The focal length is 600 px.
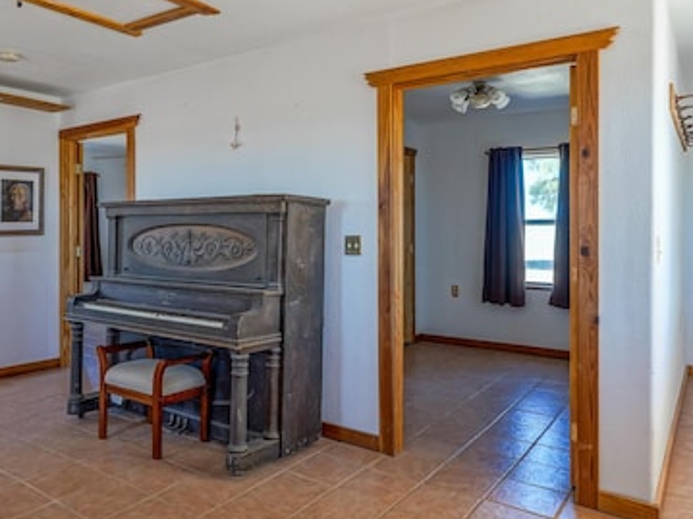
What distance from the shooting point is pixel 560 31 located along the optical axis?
9.01 ft

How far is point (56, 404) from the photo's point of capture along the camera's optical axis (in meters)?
3.95

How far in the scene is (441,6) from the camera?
3045mm

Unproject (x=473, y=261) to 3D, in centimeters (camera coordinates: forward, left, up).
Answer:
(637, -129, -1)

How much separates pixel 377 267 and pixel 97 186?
6.44 meters

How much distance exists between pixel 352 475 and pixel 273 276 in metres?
1.06

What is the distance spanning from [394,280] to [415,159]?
3.54 meters

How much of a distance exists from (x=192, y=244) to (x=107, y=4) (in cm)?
136

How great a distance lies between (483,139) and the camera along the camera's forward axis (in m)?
6.22

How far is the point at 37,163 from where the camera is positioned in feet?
15.7

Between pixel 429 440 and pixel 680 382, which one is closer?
pixel 429 440

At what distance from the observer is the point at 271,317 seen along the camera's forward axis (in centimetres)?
306

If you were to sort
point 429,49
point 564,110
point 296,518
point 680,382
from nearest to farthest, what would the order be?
point 296,518
point 429,49
point 680,382
point 564,110

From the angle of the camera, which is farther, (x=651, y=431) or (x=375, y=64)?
(x=375, y=64)

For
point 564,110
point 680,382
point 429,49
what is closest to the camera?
point 429,49

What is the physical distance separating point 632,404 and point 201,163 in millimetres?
2826

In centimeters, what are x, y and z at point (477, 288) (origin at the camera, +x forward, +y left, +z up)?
(635, -133, -29)

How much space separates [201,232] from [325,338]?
0.94 m

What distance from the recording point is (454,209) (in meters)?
6.47

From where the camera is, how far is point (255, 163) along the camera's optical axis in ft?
12.1

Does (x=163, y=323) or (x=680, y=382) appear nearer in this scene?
(x=163, y=323)

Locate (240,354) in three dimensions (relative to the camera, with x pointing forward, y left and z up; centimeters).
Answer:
(290, 52, -46)

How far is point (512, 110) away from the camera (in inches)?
232
